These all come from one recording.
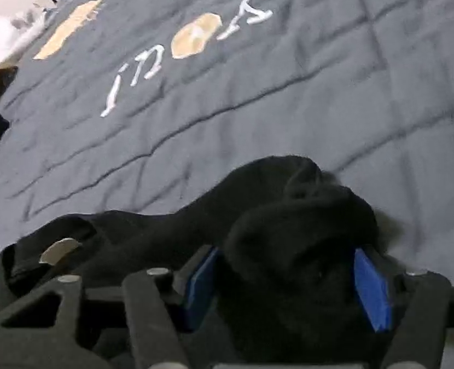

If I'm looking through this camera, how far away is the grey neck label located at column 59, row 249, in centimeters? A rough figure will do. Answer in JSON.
{"result_cm": 27}
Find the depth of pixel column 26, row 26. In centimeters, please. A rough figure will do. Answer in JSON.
{"result_cm": 111}
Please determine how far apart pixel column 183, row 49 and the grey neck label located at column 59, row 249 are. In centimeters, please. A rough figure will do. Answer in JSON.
{"result_cm": 21}
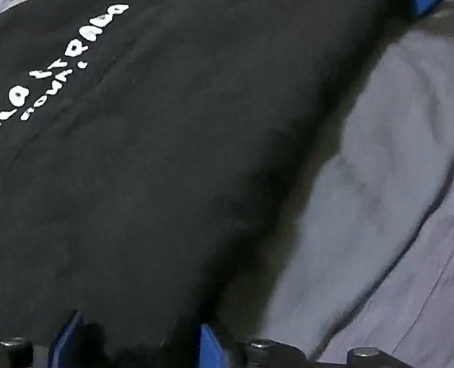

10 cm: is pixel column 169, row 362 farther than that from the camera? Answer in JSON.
{"result": true}
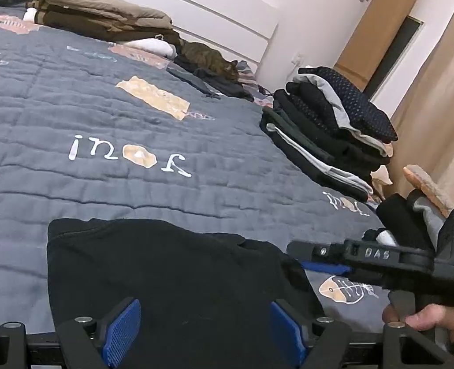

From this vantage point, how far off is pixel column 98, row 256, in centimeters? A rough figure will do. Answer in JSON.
{"result_cm": 25}
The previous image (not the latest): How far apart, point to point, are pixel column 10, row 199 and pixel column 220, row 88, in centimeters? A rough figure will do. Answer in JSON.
{"result_cm": 13}
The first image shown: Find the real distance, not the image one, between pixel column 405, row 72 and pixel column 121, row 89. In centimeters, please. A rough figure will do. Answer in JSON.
{"result_cm": 29}
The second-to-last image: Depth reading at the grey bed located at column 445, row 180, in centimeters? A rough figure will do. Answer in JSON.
{"result_cm": 19}
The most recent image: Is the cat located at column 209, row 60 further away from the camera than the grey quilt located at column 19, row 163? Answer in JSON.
{"result": true}
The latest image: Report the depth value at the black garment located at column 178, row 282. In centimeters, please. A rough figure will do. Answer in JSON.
{"result_cm": 27}
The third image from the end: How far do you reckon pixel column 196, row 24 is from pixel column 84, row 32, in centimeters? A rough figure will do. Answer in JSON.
{"result_cm": 38}
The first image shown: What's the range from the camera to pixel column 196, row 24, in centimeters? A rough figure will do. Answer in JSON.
{"result_cm": 38}
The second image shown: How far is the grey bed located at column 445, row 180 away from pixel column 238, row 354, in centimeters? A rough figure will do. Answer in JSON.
{"result_cm": 13}
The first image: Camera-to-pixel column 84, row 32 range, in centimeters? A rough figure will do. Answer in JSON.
{"result_cm": 67}
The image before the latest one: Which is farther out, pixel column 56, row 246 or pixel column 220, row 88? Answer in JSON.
{"result": "pixel column 220, row 88"}
